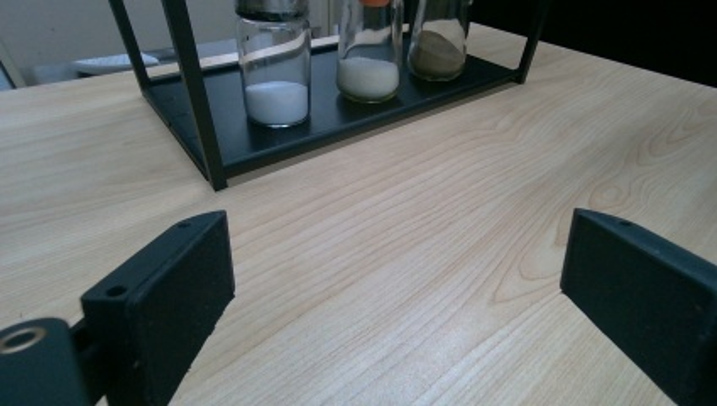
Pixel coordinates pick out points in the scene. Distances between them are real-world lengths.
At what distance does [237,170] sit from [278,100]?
0.08 meters

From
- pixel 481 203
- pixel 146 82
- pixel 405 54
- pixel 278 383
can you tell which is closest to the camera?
pixel 278 383

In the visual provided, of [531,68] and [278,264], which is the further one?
[531,68]

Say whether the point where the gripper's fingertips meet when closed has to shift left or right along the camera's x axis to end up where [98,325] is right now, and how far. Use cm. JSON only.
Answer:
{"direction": "left", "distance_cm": 5.1}

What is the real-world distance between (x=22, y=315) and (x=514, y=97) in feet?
1.67

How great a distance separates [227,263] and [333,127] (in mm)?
273

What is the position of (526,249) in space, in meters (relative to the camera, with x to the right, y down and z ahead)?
(0.116, 0.032, 0.252)

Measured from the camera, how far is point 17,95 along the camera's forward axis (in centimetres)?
40.9

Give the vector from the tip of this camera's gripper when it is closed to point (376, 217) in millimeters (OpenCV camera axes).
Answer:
(3, 3, 158)

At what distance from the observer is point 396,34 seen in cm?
37.8

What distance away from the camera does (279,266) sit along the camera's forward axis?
0.751ft

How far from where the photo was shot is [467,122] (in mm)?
405

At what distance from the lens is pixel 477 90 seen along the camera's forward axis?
0.46m

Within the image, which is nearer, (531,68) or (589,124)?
(589,124)

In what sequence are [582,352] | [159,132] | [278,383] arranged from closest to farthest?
1. [278,383]
2. [582,352]
3. [159,132]

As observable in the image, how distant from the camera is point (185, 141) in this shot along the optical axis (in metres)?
0.32

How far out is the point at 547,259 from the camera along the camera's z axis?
0.24 metres

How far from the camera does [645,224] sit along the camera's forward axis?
10.99 inches

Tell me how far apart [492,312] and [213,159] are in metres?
0.21

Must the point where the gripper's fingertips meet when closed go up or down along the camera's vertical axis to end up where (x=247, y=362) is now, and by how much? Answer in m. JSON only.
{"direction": "down", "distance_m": 0.070}

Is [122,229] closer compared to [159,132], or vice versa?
[122,229]

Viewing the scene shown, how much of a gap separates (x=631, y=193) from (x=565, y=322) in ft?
0.57

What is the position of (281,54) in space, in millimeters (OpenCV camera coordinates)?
(-65, -126, 310)

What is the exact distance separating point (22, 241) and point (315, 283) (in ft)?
0.63

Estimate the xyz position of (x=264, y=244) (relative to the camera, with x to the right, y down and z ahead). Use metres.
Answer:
(-0.062, 0.027, 0.243)

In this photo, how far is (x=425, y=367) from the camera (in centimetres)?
18.1

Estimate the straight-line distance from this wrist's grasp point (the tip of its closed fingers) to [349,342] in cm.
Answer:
10.1
